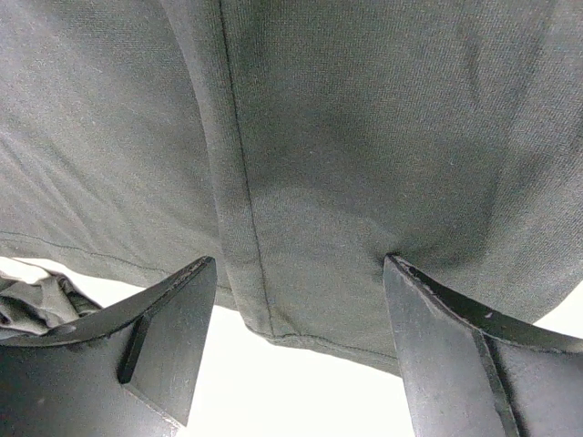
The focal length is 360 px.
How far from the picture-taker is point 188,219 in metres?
0.166

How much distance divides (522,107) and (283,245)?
99 mm

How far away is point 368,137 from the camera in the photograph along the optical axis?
10.7cm

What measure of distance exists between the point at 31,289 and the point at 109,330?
0.259 m

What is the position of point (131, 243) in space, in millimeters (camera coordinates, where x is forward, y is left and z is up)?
(202, 94, -14)

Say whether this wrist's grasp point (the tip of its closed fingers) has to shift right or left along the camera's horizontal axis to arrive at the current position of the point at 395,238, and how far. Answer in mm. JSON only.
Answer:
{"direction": "right", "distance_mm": 36}

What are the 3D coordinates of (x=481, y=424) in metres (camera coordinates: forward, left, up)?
(0.072, -0.038, -0.042)

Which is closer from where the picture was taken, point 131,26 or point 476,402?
point 476,402

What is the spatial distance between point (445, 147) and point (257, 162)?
62 mm

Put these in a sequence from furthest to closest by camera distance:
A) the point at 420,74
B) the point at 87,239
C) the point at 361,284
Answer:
the point at 87,239 > the point at 361,284 > the point at 420,74

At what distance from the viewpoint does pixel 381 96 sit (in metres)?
0.098

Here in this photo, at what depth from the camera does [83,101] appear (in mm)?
134

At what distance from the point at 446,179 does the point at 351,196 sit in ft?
0.105

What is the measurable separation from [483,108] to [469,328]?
0.185 feet

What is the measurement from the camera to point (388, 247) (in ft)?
0.451

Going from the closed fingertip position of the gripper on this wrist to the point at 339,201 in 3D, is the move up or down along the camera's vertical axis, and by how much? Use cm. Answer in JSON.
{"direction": "up", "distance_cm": 2.5}

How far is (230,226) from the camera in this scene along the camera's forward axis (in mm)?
155

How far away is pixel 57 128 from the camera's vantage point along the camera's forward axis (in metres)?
0.150

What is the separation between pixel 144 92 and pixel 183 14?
0.038 meters

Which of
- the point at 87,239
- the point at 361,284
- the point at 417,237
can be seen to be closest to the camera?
the point at 417,237

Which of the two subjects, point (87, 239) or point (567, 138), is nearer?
point (567, 138)

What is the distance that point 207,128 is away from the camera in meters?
0.124

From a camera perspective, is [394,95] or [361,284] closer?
[394,95]

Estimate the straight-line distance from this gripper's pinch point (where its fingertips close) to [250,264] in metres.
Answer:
0.030

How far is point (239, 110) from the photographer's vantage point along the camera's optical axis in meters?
0.113

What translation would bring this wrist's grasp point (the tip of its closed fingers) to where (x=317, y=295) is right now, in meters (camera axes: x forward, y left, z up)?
(0.024, -0.009, -0.018)

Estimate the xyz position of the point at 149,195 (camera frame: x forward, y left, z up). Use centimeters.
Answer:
(16.1, 6.7, 1.1)
